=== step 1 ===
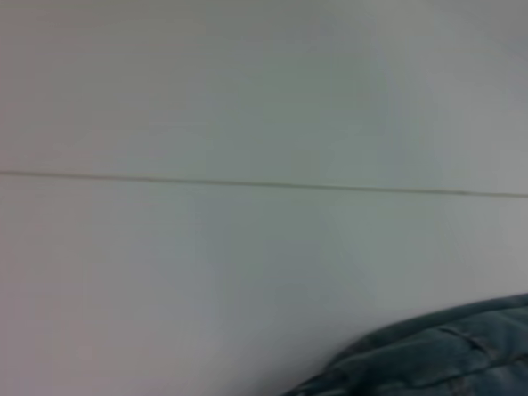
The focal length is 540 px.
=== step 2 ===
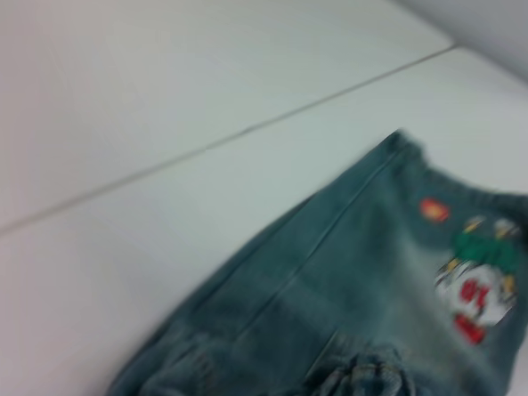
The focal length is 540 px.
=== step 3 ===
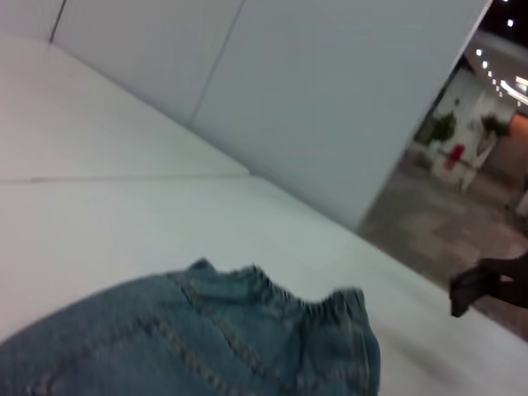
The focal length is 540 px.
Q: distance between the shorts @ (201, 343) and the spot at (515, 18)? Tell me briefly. My estimate is 5.000 m.
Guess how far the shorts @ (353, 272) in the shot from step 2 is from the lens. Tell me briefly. Somewhere near 0.423 m.
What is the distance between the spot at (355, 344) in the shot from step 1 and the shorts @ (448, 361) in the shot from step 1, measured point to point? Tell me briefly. Around 0.047 m.
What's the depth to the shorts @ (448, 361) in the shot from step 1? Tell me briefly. Estimated at 0.278 m.
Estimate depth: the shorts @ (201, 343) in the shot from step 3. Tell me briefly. Depth: 0.367 m.
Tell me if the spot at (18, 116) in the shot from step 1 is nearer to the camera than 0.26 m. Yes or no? no
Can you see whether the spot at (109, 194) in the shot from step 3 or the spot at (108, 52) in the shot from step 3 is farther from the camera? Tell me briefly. The spot at (108, 52) in the shot from step 3 lies farther out.
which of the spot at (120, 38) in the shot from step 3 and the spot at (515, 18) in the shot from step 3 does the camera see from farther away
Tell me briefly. Probably the spot at (515, 18) in the shot from step 3.
